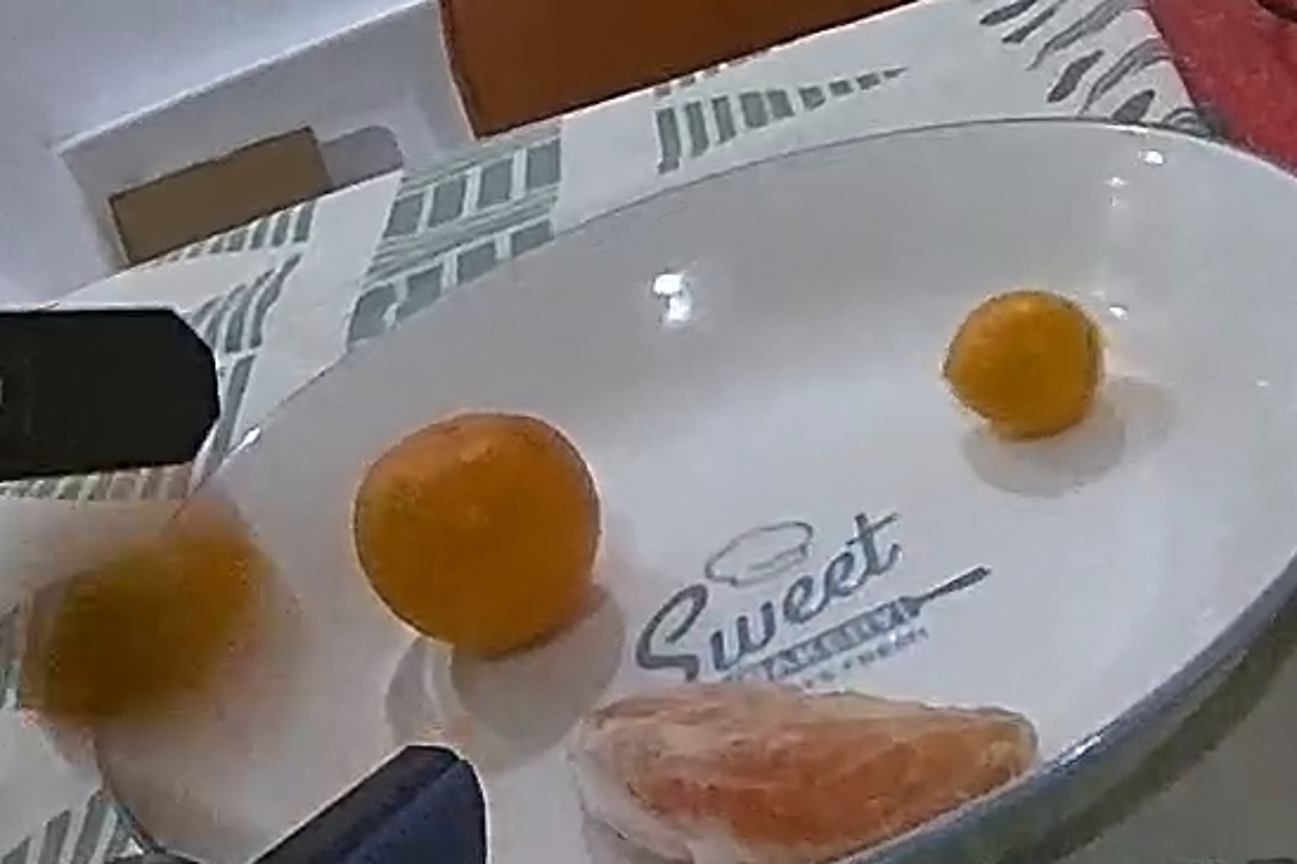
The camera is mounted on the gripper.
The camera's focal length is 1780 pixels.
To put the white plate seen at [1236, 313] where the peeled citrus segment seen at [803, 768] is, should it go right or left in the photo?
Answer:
left
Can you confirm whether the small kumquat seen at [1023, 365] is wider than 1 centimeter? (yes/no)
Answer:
yes
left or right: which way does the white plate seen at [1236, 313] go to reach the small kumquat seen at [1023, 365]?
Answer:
left
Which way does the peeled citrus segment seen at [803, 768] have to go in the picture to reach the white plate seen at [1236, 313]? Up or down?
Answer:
up
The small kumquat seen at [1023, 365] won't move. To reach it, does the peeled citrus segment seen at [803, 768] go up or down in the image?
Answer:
up
